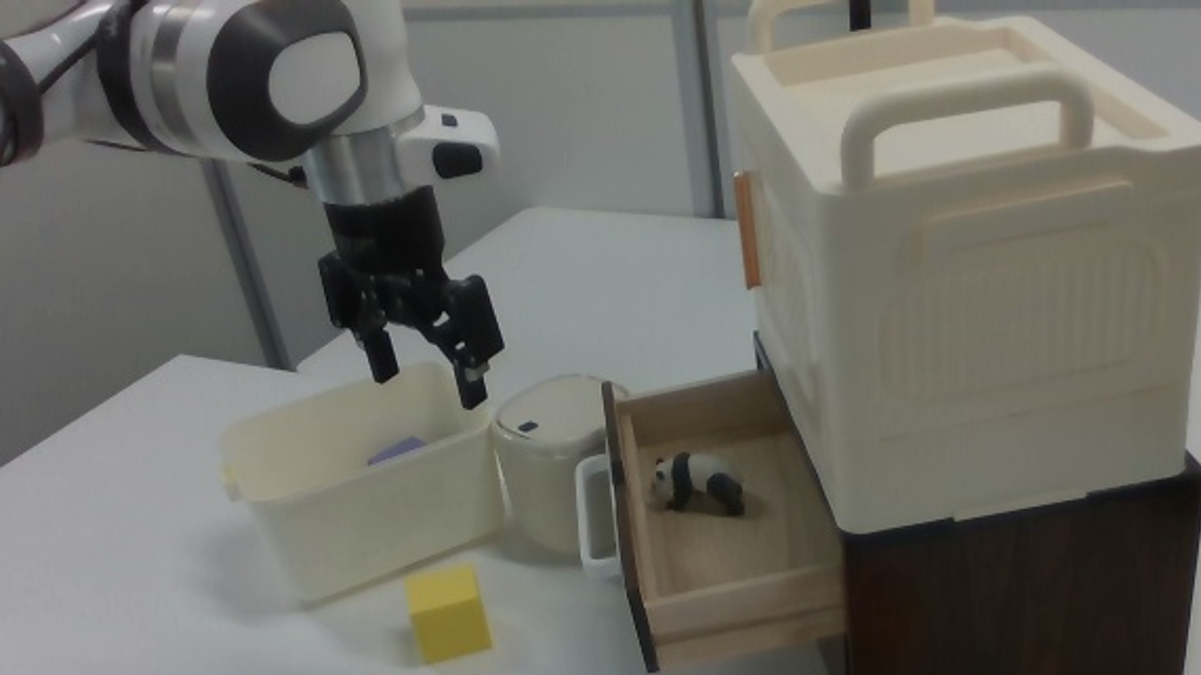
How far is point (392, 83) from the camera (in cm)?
81.4
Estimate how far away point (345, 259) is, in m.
0.882
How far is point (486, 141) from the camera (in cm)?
84.4
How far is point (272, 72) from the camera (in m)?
0.714
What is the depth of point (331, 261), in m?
0.938
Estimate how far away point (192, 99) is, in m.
0.715
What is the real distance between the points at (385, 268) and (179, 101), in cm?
18.5
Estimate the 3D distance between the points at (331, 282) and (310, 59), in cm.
23.8
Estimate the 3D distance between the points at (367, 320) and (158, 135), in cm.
21.9
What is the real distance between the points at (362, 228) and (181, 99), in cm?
15.9
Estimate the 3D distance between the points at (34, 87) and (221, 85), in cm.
11.3
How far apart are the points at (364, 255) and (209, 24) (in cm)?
19.5
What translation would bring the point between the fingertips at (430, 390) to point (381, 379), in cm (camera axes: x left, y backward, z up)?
4.0, -1.5, 0.9
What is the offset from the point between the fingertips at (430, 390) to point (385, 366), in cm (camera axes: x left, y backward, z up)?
3.7, -1.5, 1.9
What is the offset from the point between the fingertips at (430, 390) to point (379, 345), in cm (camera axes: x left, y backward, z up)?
3.9, -0.4, 3.4
